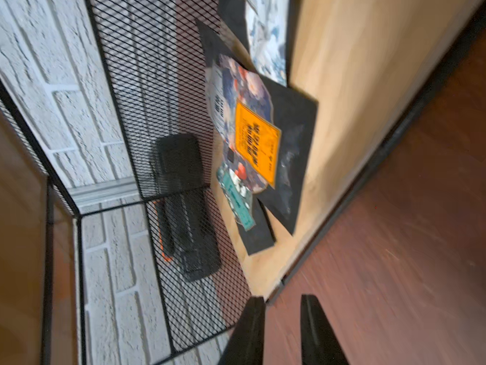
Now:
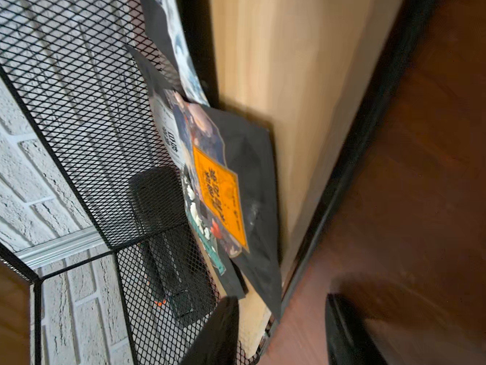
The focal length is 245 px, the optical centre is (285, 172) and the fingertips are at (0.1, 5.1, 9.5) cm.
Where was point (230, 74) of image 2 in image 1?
[304, 64]
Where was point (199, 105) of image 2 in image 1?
[262, 77]
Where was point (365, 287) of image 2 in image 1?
[387, 234]
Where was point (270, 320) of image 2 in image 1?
[288, 269]
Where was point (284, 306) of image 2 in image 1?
[305, 256]
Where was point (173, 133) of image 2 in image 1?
[220, 96]
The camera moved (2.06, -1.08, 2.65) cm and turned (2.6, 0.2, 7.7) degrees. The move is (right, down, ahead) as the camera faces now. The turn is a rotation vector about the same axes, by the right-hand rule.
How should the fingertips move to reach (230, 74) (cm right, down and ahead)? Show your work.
Same point in image 1: (304, 64)
Lens distortion: small
Without the rotation = (304, 64) rotated by (-2.6, -0.2, -7.7) degrees = (289, 76)
Shift in x = 289 - 230 = 59 px
Pixels from centre = 289 - 285 = 4 px
Depth = (focal length * move right - pixels from centre * move ahead) / shift = (245 * 2.06 - 4 * 2.65) / 59 = (504.7 - 10.6) / 59 = 494.1 / 59 = 8.4 cm
Right of the camera: about -1.9 cm
Down from the camera: about -3.1 cm
From the fingertips = (right, down, depth) - fingertips = (-1.9, -3.1, 8.4) - (0.1, 5.1, 9.5) = (-2.0, -8.2, -1.1) cm
Between the fingers? no
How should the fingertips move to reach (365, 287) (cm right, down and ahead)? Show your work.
Same point in image 1: (387, 234)
Lens distortion: small
Without the rotation = (387, 234) rotated by (-2.6, -0.2, -7.7) degrees = (395, 231)
Shift in y = 231 - 287 = -56 px
Pixels from centre = 231 - 172 = 59 px
Depth = (focal length * move down - pixels from centre * move ahead) / shift = (245 * (-1.08) - 59 * 2.65) / (-56) = (-264.6 - 156.35) / (-56) = -420.95 / (-56) = 7.5 cm
Right of the camera: about 2.5 cm
Down from the camera: about 3.3 cm
From the fingertips = (right, down, depth) - fingertips = (2.5, 3.3, 7.5) - (0.1, 5.1, 9.5) = (2.4, -1.8, -2.0) cm
Between the fingers? no
